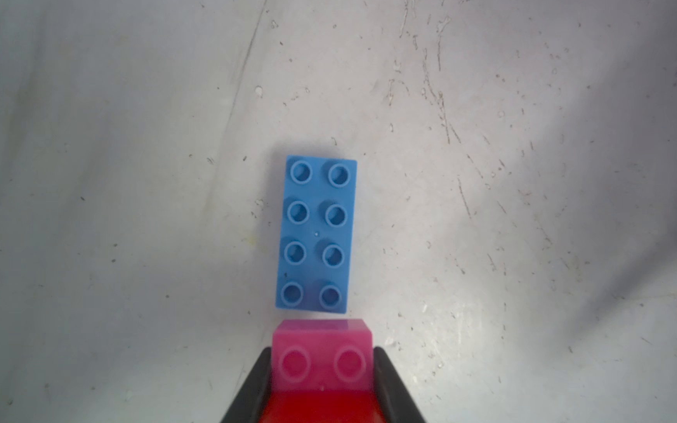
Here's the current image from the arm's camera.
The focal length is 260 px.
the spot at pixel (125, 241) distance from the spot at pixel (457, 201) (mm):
170
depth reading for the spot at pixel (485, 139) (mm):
137
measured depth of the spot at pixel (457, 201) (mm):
135
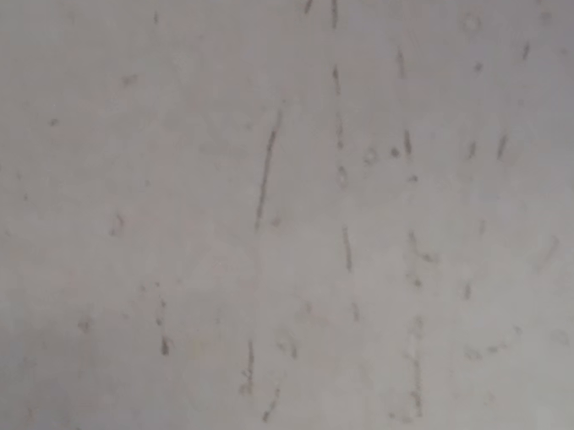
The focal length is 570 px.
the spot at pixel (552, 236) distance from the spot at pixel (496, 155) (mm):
17
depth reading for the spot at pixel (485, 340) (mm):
113
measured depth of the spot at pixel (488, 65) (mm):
121
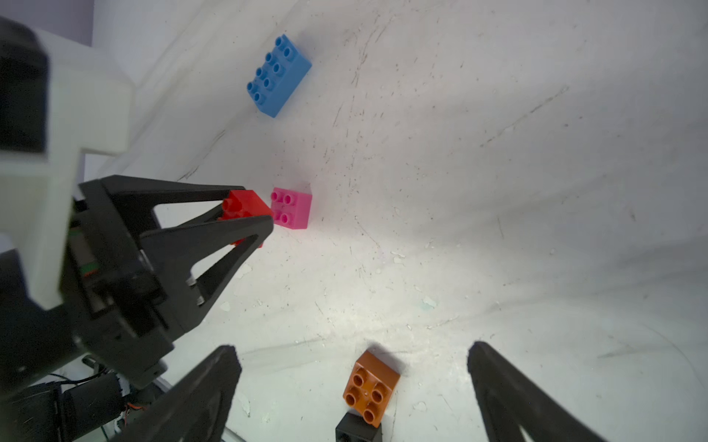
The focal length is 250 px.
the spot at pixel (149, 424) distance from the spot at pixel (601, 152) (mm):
227
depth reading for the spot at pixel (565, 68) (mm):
153
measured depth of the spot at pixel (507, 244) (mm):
164
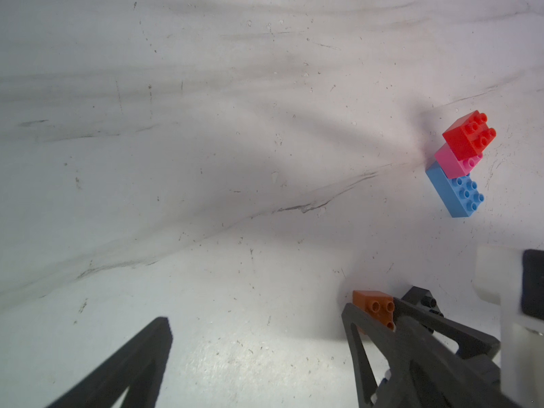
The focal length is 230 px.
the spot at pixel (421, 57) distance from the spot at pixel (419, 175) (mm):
142
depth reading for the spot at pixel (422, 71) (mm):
270
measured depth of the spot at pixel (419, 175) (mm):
253
